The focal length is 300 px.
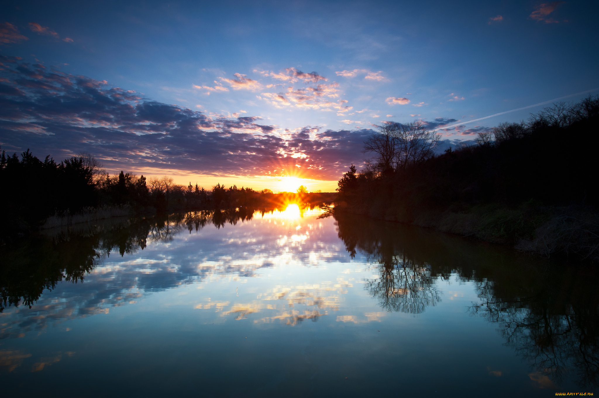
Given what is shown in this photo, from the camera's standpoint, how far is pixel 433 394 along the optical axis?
3.21 m

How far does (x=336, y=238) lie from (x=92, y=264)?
11.0 metres

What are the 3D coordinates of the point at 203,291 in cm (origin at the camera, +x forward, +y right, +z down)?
(682, -220, 213)

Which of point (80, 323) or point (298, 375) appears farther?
point (80, 323)

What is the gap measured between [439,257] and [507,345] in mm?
6671

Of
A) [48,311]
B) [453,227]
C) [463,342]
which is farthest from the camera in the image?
[453,227]

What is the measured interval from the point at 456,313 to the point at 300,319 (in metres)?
2.99

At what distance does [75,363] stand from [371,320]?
171 inches

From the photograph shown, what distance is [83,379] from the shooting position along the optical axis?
11.4ft

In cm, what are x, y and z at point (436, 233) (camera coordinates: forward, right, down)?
(1777, 819, 208)

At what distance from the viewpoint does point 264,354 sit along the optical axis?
400cm

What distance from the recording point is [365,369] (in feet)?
12.1

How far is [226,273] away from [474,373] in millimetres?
6476

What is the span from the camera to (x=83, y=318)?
533 cm

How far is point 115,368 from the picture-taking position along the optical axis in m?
3.70

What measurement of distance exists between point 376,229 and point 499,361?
1686 centimetres

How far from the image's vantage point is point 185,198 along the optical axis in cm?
6150

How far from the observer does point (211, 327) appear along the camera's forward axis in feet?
16.0

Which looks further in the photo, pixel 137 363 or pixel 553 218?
pixel 553 218

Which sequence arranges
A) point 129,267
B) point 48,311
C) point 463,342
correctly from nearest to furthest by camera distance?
point 463,342, point 48,311, point 129,267

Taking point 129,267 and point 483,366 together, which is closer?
point 483,366

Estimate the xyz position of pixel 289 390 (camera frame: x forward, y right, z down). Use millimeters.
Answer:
(3248, -110, 2095)

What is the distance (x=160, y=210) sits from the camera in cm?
4584
